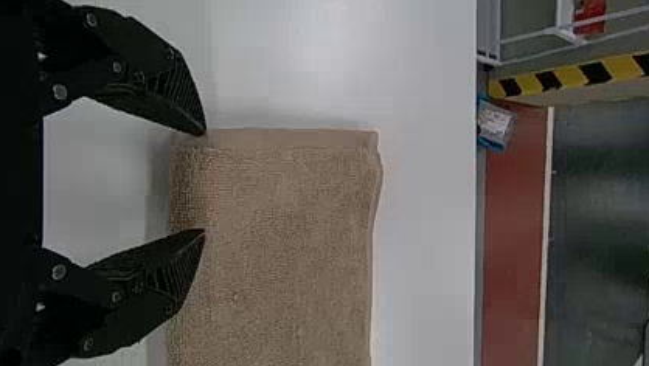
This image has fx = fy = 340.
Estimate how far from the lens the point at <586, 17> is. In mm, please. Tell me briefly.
Along the camera's viewing axis, the point at <586, 17> is 1373 mm out.

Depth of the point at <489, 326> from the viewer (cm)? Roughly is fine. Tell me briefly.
From the lens, the point at <489, 326> is about 214 cm away.

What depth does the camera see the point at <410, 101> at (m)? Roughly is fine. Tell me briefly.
Relative to the camera, the point at <410, 101> sits at a depth of 0.33 m.

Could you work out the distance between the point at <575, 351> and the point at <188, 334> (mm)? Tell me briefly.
As the crow flies, the point at <575, 351> to the point at <188, 334> is 4004 mm.

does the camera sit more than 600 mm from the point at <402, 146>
nope

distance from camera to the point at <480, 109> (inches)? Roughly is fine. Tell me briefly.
The distance from the camera to the point at <480, 109> is 69 in.

